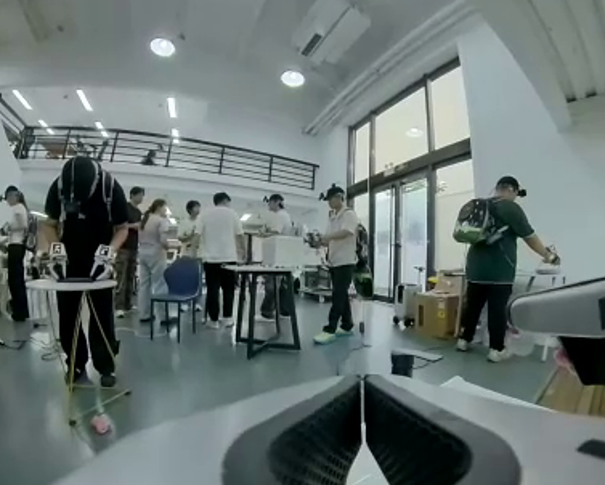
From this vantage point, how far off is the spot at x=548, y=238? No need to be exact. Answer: I'd estimate 6ft.
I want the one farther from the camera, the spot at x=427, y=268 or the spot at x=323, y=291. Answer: The spot at x=323, y=291 sits farther back.
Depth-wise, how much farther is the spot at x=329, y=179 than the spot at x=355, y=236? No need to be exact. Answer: Depth difference is 13ft.
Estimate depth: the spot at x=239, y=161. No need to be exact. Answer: Somewhere near 20ft.
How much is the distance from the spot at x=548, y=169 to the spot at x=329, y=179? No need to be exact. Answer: Looks like 17ft.
